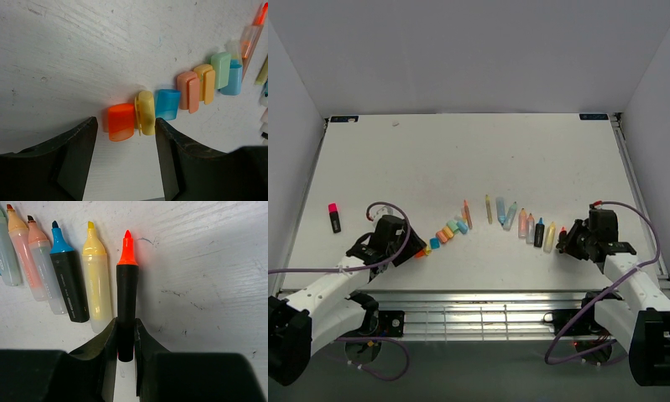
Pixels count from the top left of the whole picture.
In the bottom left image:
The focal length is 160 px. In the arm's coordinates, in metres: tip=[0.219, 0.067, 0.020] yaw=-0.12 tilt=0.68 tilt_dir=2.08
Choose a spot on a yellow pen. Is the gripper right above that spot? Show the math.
Yellow pen: at (96, 284)
Going straight down, the gripper lands at: (131, 318)
Error right in the picture ~ -0.028 m
Error up in the picture ~ 0.032 m
Picture right, in the arm's axes = (cos(yaw), sin(yaw)) = (cos(-0.12), sin(-0.12)) = (0.993, -0.120)
Picture up, in the arm's axes = (-sin(yaw), cos(yaw)) = (0.120, 0.993)
Move = error right * picture right + error up * picture up = -0.028 * (0.993, -0.120) + 0.032 * (0.120, 0.993) = (-0.024, 0.035) m
Goal = tip + move = (0.219, 0.067) + (-0.024, 0.035) = (0.195, 0.102) m
Distance to move = sqrt((-0.024)**2 + 0.035**2) = 0.042 m
Lined up (within 0.02 m)? 0.042 >= 0.02, so no
